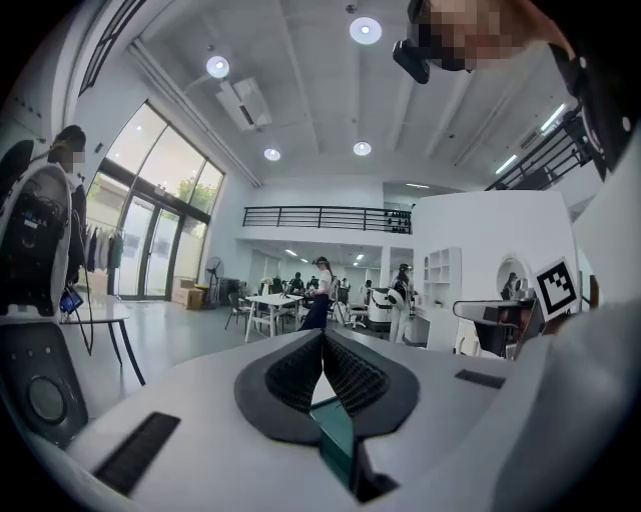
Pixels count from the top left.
Relative to the camera, the surface at 201,281 sits at a depth of 3.78m.
Comparing how far the surface at 272,194 and the surface at 262,334 are from the camera, the farther is the surface at 272,194.
As the crow flies, the surface at 262,334 to the surface at 201,281 is 2.90m.
In camera coordinates, the surface at 357,191 has a depth of 4.96m.
